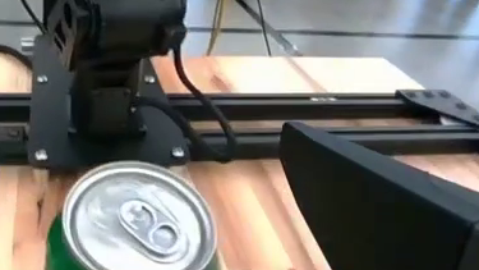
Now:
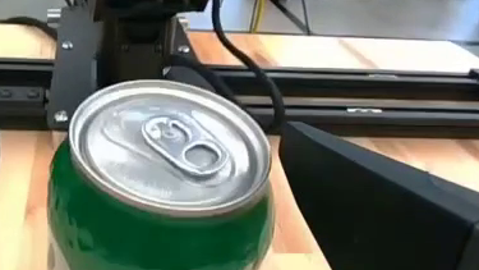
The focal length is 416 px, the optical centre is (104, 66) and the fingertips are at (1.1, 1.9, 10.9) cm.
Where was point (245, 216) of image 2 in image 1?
out of view
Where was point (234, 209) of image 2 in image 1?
out of view
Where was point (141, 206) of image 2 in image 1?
out of view
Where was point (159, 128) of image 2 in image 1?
[131, 212]
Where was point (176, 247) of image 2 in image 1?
out of view
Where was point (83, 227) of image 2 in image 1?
out of view
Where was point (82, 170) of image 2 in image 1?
[72, 253]
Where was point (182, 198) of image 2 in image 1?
out of view
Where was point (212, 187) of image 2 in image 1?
[171, 264]
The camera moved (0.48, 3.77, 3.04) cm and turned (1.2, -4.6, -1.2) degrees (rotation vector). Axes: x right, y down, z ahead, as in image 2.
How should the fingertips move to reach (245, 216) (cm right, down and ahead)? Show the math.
In image 1: out of view, so can't triangulate
Depth by eye ≈ 9.8 cm
Right of the camera = (x − centre x) × depth ÷ focal length = (245 − 104) × 9.8 ÷ 416 = 3.3 cm
Down from the camera = (y − centre y) × depth ÷ focal length = (216 − 66) × 9.8 ÷ 416 = 3.5 cm
Offset = (right, down, depth) − fingertips = (3.3, 3.5, 9.8) − (1.1, 1.9, 10.9) = (2.2, 1.6, -1.1) cm
Is that point where the fingertips would close? maybe
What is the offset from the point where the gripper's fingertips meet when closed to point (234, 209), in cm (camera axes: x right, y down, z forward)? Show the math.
In image 1: out of view, so can't triangulate
Depth by eye ≈ 9.6 cm
Right of the camera = (x − centre x) × depth ÷ focal length = (234 − 104) × 9.6 ÷ 416 = 3.0 cm
Down from the camera = (y − centre y) × depth ÷ focal length = (209 − 66) × 9.6 ÷ 416 = 3.3 cm
Offset = (right, down, depth) − fingertips = (3.0, 3.3, 9.6) − (1.1, 1.9, 10.9) = (1.9, 1.4, -1.3) cm
Is that point where the fingertips would close? yes
